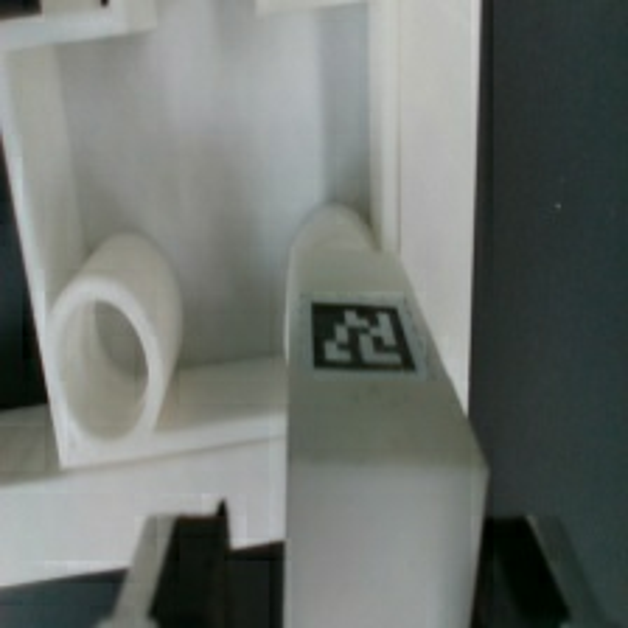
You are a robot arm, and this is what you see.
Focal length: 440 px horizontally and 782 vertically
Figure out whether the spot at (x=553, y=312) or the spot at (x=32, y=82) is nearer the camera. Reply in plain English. The closer one is the spot at (x=32, y=82).
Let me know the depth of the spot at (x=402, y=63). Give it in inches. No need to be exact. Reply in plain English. Approximately 4in.
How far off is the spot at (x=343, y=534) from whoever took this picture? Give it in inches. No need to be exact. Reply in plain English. It's 3in away.
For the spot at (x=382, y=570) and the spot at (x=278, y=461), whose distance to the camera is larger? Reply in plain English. Looks like the spot at (x=278, y=461).
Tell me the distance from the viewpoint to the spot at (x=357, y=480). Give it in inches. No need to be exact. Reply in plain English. Looks like 3in.
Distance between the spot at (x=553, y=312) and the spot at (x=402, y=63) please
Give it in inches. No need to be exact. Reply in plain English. Around 3in, point to point.
